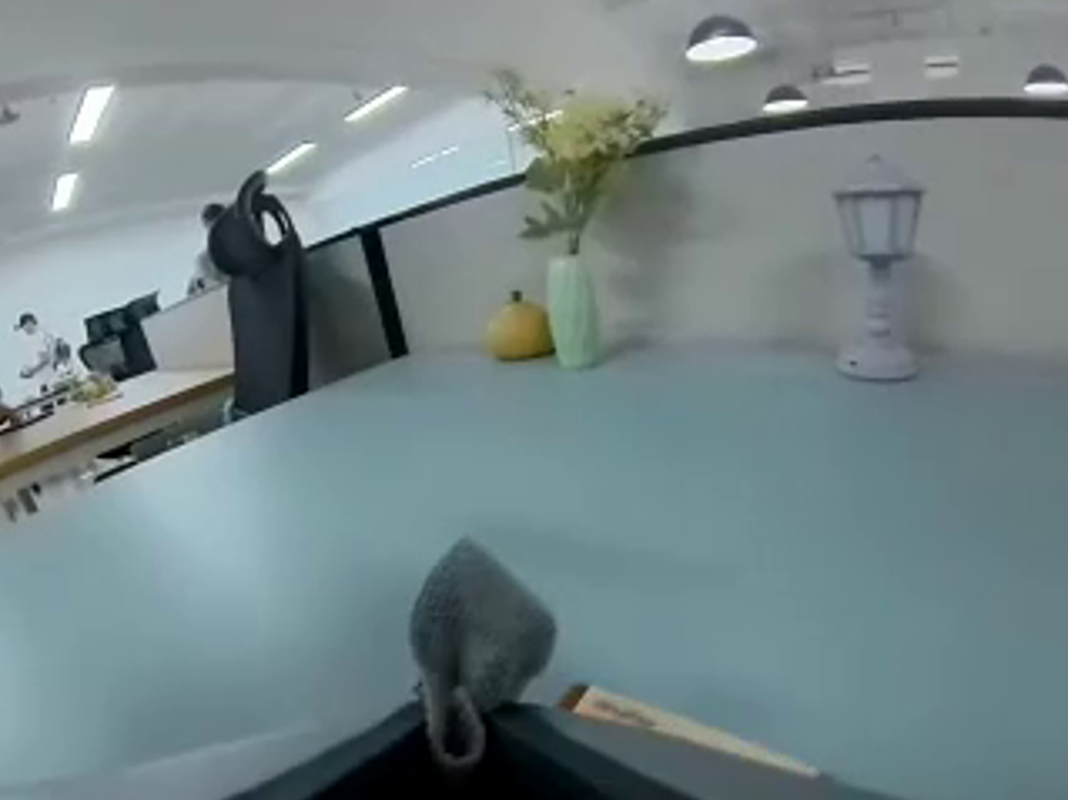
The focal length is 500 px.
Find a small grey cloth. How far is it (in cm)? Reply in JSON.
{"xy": [483, 637], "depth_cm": 10.0}
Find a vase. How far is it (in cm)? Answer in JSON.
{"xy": [574, 299], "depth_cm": 53.4}
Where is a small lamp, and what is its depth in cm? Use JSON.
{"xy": [878, 209], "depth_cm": 31.9}
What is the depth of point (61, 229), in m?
3.892
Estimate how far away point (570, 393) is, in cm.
48.5
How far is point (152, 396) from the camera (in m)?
1.232
